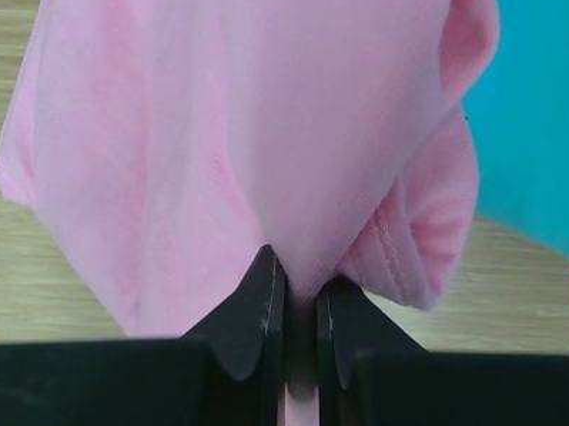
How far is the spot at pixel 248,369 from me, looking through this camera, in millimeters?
68 millimeters.
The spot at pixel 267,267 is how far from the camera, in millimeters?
121 millimeters.
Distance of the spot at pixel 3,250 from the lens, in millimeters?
315 millimeters.
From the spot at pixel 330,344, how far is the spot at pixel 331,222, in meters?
0.033 meters.
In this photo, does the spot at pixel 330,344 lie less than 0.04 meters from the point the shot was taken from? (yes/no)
No.
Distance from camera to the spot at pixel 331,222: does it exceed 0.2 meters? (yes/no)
No.
